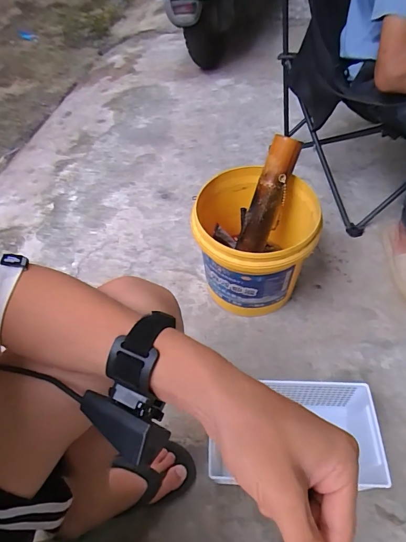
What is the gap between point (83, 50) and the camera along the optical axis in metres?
1.697

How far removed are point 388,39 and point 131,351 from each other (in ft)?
2.325

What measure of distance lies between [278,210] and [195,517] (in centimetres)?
61.1

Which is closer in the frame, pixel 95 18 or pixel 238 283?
pixel 238 283

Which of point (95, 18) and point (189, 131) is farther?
point (95, 18)

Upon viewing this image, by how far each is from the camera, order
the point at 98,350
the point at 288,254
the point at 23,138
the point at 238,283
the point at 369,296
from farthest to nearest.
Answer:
the point at 23,138
the point at 369,296
the point at 238,283
the point at 288,254
the point at 98,350

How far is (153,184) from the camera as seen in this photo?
3.755 feet

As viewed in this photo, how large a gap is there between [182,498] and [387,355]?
51.2 cm

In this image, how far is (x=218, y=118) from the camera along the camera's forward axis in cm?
131.6

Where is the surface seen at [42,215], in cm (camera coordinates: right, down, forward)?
(-48.6, -16.9, 109.6)

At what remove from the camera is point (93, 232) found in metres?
1.037

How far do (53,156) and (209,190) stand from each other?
695 mm

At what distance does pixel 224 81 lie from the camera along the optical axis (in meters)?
1.482

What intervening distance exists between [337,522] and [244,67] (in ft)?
5.370

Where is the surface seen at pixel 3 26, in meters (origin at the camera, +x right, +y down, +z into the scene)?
(-0.926, -1.136, 1.683)

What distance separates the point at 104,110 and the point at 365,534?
144.4 centimetres

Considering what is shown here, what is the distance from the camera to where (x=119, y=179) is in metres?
1.156

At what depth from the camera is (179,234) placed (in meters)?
1.020

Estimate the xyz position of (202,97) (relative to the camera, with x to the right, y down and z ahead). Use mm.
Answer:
(-1, -677, 1417)

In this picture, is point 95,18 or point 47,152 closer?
point 47,152

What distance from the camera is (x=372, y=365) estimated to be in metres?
0.775

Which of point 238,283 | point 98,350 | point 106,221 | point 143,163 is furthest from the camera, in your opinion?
point 143,163

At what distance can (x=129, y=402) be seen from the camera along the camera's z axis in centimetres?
27.1
